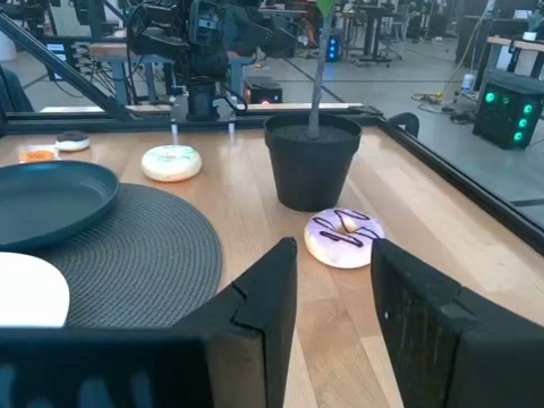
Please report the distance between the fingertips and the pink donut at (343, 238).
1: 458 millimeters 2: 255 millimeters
2
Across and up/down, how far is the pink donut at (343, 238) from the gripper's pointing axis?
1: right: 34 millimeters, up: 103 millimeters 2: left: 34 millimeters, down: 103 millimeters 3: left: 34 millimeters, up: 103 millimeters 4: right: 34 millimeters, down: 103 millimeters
4
